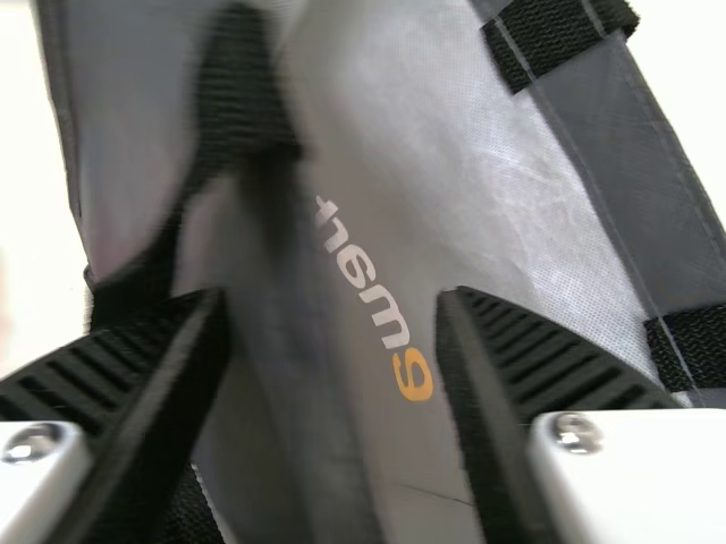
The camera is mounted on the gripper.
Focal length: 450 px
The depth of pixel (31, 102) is 417 millimetres.
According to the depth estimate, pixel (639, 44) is 388 millimetres from the camera.
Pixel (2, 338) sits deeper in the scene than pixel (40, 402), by 297 millimetres.
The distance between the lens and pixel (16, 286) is 381 millimetres.
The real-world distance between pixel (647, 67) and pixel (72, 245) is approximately 540 millimetres.
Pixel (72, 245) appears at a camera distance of 404 millimetres.
